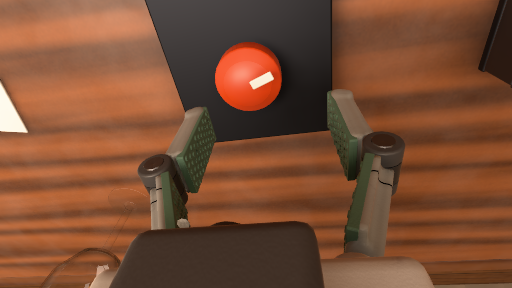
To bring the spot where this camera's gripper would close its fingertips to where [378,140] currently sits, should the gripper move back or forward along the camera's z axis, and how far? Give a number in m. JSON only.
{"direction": "back", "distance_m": 0.050}

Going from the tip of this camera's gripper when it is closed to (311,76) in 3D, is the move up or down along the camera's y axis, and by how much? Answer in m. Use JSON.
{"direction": "up", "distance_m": 0.046}

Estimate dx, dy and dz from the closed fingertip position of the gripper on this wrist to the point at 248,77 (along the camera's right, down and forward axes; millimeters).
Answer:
(-13, -38, 44)

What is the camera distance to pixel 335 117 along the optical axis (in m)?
0.135

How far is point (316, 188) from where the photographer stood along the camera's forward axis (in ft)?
1.111

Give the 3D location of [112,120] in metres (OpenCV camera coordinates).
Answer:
(-0.158, -0.026, 0.295)

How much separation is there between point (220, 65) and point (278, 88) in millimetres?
49

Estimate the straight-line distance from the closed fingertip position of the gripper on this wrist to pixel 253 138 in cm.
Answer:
11.5

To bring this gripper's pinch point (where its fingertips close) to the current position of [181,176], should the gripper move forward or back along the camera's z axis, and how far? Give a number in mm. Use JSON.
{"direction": "back", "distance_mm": 26}

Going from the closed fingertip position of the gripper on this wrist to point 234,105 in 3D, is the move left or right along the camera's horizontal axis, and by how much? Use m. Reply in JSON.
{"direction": "left", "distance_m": 0.025}

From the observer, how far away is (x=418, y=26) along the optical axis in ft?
0.733

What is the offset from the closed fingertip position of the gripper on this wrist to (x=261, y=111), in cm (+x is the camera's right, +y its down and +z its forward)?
(-0.2, -1.9, 9.6)

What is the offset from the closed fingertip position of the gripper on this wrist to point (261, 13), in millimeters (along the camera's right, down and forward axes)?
(-3, -88, 46)

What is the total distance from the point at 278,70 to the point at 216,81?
0.165 feet

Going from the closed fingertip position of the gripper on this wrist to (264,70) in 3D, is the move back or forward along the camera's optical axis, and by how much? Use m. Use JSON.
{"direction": "forward", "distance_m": 0.044}

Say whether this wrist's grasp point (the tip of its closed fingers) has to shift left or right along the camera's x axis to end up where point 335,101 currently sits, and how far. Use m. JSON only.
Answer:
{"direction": "right", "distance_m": 0.035}

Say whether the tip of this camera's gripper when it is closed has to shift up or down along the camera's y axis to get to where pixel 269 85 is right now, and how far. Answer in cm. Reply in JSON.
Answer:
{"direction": "up", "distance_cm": 3.4}

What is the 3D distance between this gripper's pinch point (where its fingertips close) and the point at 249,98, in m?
0.061

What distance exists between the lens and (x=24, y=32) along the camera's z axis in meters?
0.244

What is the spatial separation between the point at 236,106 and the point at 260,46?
0.169ft
